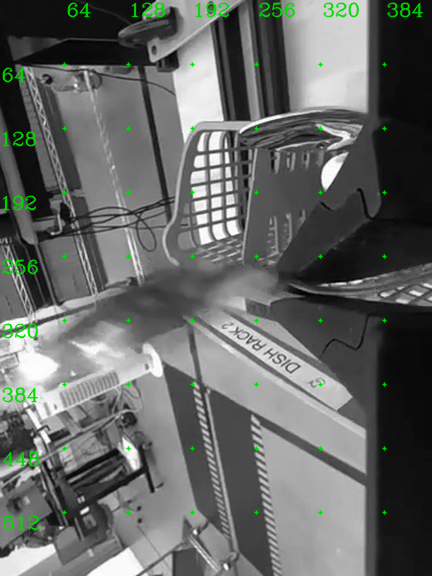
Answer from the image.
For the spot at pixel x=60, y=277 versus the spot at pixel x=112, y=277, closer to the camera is the spot at pixel x=60, y=277.
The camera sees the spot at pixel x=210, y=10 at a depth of 39 cm.
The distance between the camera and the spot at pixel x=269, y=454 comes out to 205 cm.
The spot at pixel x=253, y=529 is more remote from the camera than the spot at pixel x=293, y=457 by 55 cm.
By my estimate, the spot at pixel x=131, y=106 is 215 cm from the camera.
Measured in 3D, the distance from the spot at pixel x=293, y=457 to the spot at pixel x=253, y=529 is 95 cm.
